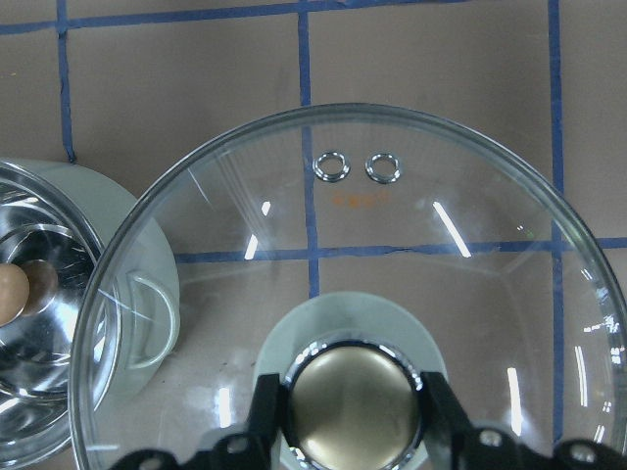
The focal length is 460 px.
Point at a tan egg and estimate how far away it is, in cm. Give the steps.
Position in the image: (14, 279)
Opposite edges: (14, 265), (14, 318)
Apparent size = 318 - 265 = 53 px
Actual size: about 4.7 cm
Depth = focal length * actual size / apparent size = 460 * 4.7 / 53 = 40.8 cm
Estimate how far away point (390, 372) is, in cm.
14.2
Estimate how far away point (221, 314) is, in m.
0.433
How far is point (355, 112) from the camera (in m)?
0.223
